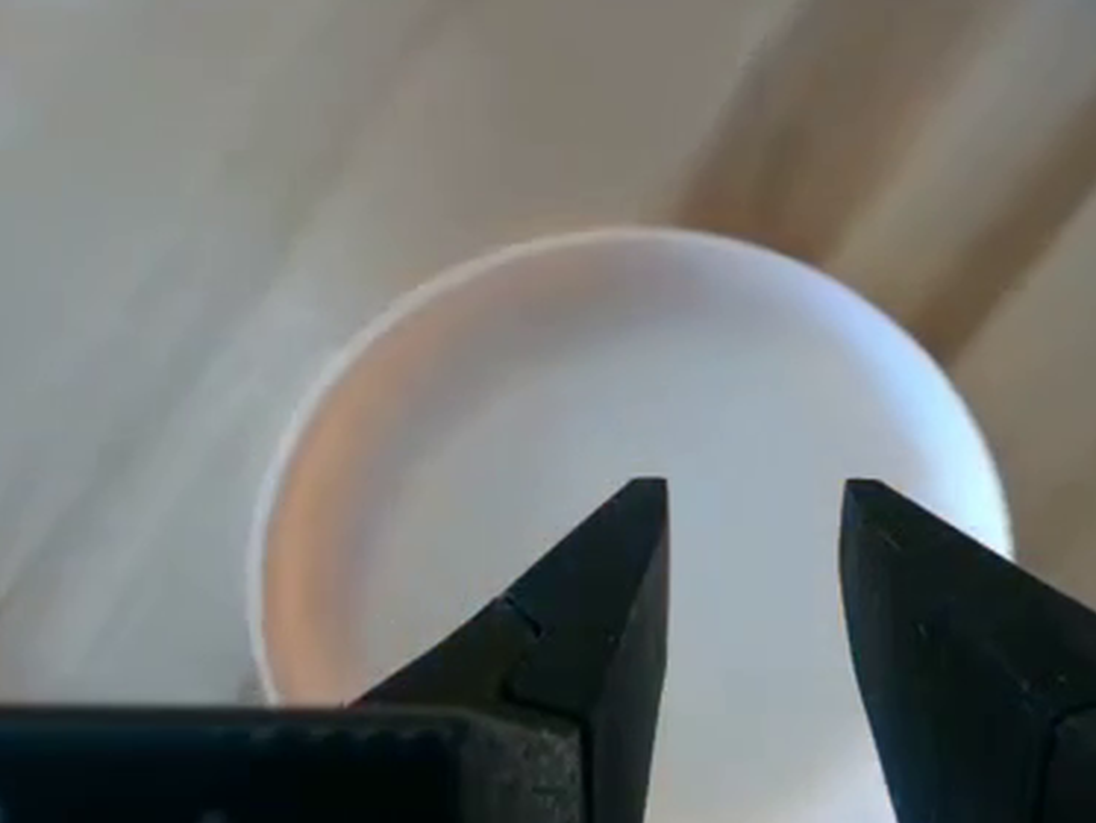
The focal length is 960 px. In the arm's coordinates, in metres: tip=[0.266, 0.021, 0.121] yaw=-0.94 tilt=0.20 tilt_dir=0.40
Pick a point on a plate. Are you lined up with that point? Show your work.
Plate: at (609, 354)
Where the gripper would land: (696, 354)
Error right in the picture ≈ -0.022 m
Error up in the picture ≈ 0.000 m
Picture right, in the arm's axes = (cos(yaw), sin(yaw)) = (cos(-0.94), sin(-0.94)) = (0.590, -0.808)
Picture up, in the arm's axes = (-sin(yaw), cos(yaw)) = (0.808, 0.590)
Move = error right × picture right + error up × picture up = -0.022 × (0.590, -0.808) + 0.000 × (0.808, 0.590) = (-0.013, 0.018) m
Target = tip + move = (0.266, 0.021) + (-0.013, 0.018) = (0.253, 0.039) m
Length of the move = √((-0.013)² + 0.018²) = 0.022 m
Lined up (within 0.02 m)? 0.022 ≥ 0.02, so no
